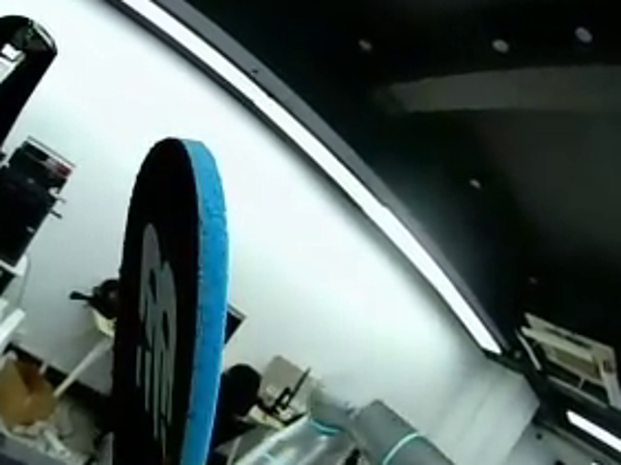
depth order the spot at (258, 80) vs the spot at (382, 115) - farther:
The spot at (382, 115).
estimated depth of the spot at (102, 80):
276 cm.
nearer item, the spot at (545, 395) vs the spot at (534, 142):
The spot at (534, 142).
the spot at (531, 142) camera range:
301 cm.
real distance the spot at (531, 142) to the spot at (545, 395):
328 cm.
